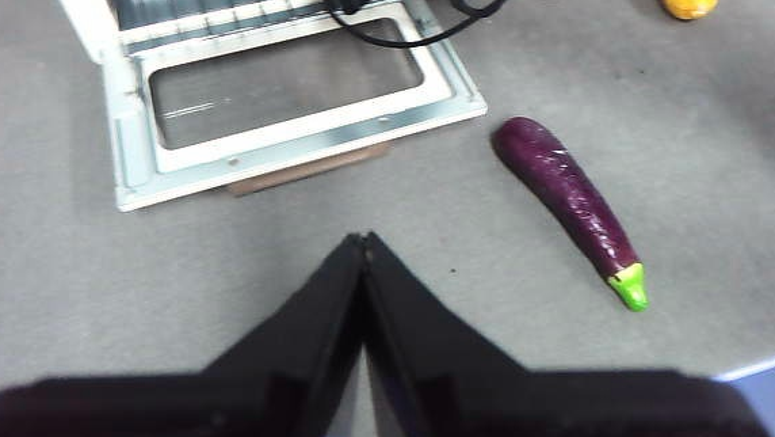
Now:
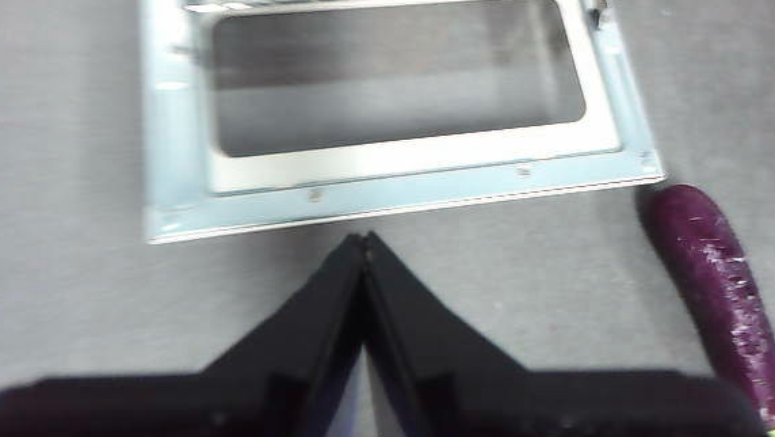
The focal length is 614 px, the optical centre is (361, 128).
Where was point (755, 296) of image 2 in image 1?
[574, 172]
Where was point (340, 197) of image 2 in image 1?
[252, 160]
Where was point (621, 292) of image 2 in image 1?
[487, 203]
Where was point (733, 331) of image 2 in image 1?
[565, 200]
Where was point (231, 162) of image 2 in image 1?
[173, 153]
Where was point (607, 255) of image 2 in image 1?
[472, 181]
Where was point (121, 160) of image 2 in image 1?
[99, 184]
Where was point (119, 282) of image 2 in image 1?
[104, 264]
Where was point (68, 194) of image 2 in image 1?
[62, 213]
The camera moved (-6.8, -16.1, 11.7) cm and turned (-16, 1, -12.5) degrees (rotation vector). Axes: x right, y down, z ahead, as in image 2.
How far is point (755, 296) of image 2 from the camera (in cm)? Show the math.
In image 1: (574, 172)
Lens distortion: small
Corrected for the turn = (574, 172) rotated by (16, -1, 12.5) degrees = (568, 45)
Shift in y = 45 - 296 = -251 px
Pixels from centre = 45 - 128 = -83 px
Depth = (focal length * move down - pixels from centre * move ahead) / shift = (614 * (-16.1) - (-83) * 11.7) / (-251) = (-9885.4 - (-971.1)) / (-251) = -8914.3 / (-251) = 35.5 cm
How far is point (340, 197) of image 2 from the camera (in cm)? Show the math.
In image 1: (252, 160)
Lens distortion: small
Corrected for the turn = (252, 160) rotated by (16, -1, 12.5) degrees = (252, -40)
Shift in y = -40 - 197 = -237 px
Pixels from centre = -40 - 128 = -168 px
Depth = (focal length * move down - pixels from centre * move ahead) / shift = (614 * (-16.1) - (-168) * 11.7) / (-237) = (-9885.4 - (-1965.6)) / (-237) = -7919.8 / (-237) = 33.4 cm
